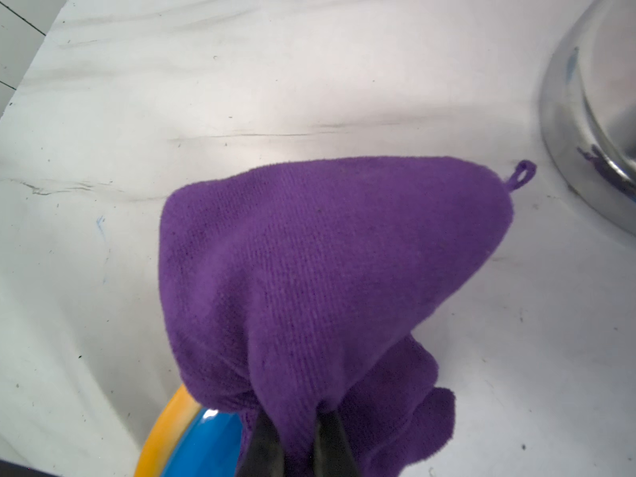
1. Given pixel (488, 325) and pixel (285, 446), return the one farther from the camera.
Pixel (488, 325) is further.
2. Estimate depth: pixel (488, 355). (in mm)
150 mm, roughly.
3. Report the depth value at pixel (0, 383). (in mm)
The depth is 233 mm.
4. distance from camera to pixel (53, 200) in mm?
Somewhere near 256 mm.
